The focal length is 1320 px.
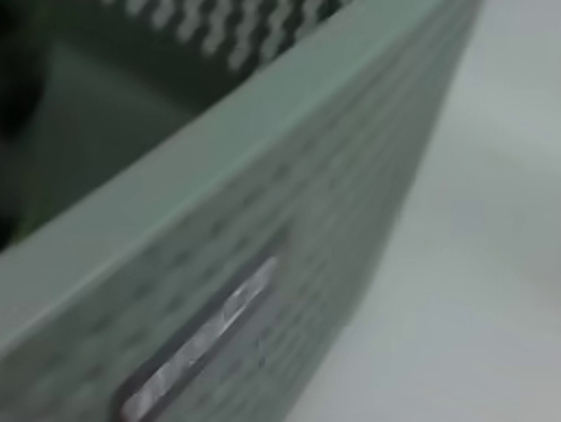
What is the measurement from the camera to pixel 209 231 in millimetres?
203

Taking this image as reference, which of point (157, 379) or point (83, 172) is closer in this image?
point (157, 379)

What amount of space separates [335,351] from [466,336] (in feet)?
0.14

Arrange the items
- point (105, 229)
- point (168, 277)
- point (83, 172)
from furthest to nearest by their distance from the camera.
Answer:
point (83, 172) > point (168, 277) > point (105, 229)

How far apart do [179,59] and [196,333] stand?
0.717ft

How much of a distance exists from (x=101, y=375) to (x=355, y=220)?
118 millimetres

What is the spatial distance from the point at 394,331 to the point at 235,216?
18.5cm

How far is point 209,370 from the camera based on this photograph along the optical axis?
0.25m

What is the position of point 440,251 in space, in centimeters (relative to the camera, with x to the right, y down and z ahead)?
(5.1, 1.3, 42.3)

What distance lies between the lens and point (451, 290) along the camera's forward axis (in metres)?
0.41

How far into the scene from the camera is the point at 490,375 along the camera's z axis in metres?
0.39

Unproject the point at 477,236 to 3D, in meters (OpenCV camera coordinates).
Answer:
(0.064, 0.008, 0.434)

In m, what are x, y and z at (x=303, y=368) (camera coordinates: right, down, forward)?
(0.006, 0.040, 0.341)

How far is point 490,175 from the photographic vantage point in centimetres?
46.3

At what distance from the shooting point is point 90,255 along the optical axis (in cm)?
15.9

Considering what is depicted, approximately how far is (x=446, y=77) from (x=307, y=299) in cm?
7.5

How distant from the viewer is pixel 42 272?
6.10 inches

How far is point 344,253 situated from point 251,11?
12.5cm

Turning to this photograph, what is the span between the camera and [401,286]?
40.5 centimetres

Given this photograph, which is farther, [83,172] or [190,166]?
[83,172]

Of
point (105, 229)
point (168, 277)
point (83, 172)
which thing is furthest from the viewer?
point (83, 172)

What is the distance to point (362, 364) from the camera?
0.38 m

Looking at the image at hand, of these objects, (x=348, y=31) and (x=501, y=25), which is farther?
(x=501, y=25)
